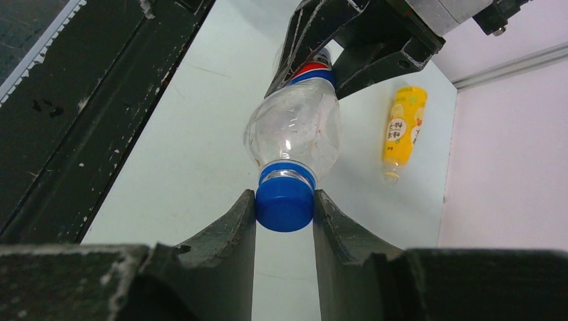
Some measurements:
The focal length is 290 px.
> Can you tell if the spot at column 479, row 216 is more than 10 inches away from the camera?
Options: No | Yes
Yes
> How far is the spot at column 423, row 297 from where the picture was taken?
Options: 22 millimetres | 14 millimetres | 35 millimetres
35 millimetres
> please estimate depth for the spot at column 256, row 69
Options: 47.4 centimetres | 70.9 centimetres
47.4 centimetres
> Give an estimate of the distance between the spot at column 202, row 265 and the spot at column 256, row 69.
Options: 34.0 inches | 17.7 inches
17.7 inches
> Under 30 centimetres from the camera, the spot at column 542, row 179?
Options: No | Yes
No
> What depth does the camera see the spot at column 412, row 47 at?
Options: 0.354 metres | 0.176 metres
0.176 metres
